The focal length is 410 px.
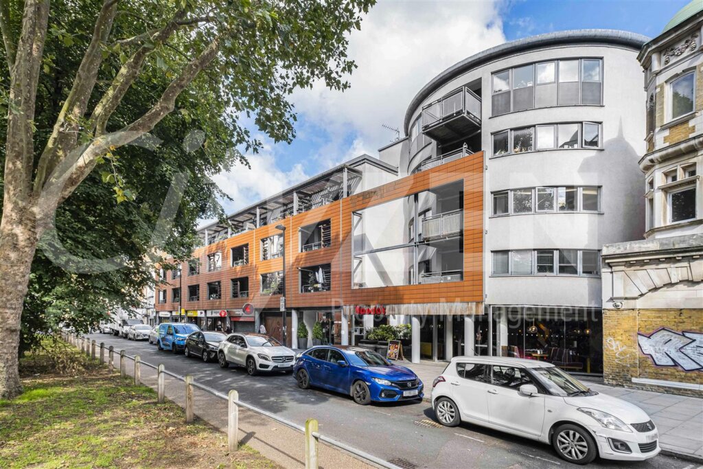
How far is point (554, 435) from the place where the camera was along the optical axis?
6957 mm

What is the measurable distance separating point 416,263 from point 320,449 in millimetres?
13597

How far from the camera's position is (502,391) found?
25.6 ft

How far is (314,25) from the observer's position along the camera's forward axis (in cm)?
980

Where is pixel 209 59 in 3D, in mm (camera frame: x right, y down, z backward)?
(-3118, -3850, -8961)

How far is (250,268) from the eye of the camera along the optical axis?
34000mm

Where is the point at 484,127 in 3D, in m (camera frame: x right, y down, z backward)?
(6.13, -4.94, -18.80)

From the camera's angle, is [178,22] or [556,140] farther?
[556,140]

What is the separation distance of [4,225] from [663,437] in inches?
545

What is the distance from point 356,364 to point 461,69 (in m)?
15.4

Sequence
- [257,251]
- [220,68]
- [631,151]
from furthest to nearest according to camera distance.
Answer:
[257,251], [631,151], [220,68]

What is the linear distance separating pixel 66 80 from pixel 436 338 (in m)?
17.3

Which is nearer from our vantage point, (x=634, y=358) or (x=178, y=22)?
(x=178, y=22)

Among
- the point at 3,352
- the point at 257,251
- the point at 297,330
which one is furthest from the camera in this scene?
the point at 257,251

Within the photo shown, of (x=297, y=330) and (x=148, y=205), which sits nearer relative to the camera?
(x=148, y=205)

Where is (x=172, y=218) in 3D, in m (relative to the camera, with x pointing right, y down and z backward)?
(-5.89, -0.54, -13.43)

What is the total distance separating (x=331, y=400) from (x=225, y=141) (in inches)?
351

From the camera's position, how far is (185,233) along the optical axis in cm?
1452

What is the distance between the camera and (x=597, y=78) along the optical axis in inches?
677

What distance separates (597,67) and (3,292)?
2126cm

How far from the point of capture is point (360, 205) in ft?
76.5

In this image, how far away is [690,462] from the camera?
697cm

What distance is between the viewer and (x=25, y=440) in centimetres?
656
